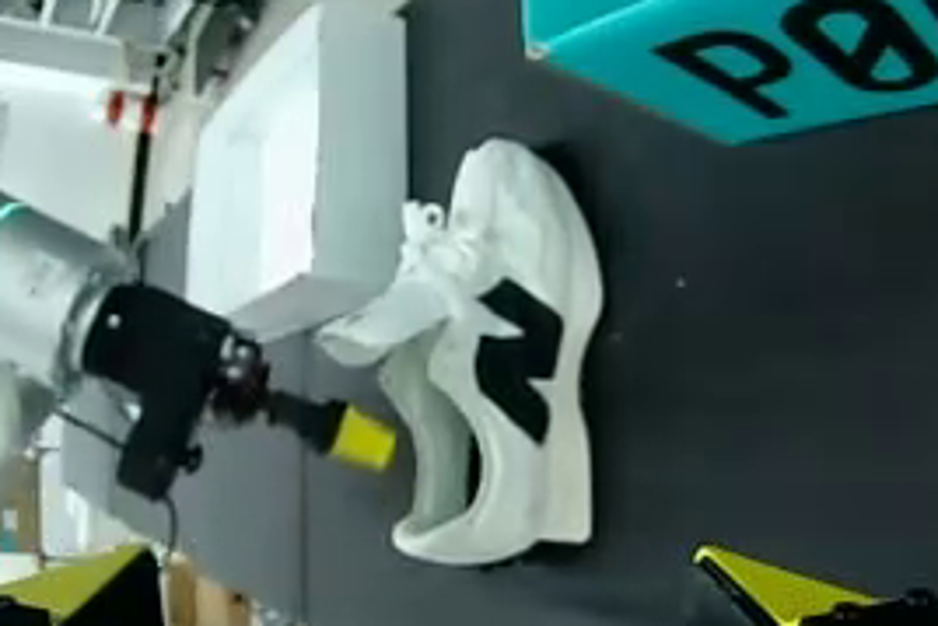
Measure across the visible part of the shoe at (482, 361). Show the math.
Actual size ≈ 24.1 cm
Opposite edges: (424, 207), (550, 541)
Size in the image = sqrt((550 - 424)^2 + (541 - 207)^2) = 357 px
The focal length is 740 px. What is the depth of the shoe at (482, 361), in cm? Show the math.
Distance from the camera = focal length * actual size / size in the image = 740 * 24.1 / 357 = 50.0 cm
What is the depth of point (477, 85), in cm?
61.9
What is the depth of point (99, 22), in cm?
441.3
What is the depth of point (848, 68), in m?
0.278
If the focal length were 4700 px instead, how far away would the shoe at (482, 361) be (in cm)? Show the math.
Distance from the camera = focal length * actual size / size in the image = 4700 * 24.1 / 357 = 317.3 cm
